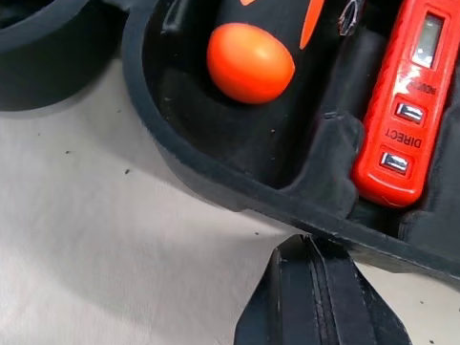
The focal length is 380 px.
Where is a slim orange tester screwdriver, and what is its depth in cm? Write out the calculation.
Location: (411, 103)
Endpoints: (373, 88), (444, 106)
Size in the image = √((444 − 373)² + (106 − 88)²) = 73 px
Physical size ≈ 2.1 cm
Depth = focal length × physical size ÷ size in the image = 380 × 2.1 ÷ 73 = 10.9 cm
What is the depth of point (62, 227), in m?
0.10
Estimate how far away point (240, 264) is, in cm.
10.5
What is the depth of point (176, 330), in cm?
9.9
